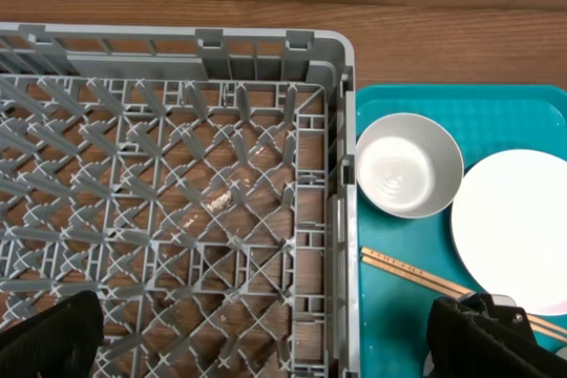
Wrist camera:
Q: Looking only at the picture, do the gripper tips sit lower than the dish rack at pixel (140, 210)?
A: yes
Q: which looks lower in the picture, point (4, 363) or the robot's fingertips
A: point (4, 363)
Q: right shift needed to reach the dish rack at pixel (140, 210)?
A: no
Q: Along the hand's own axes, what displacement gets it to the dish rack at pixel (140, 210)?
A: left by 147 mm; down by 124 mm; forward by 274 mm
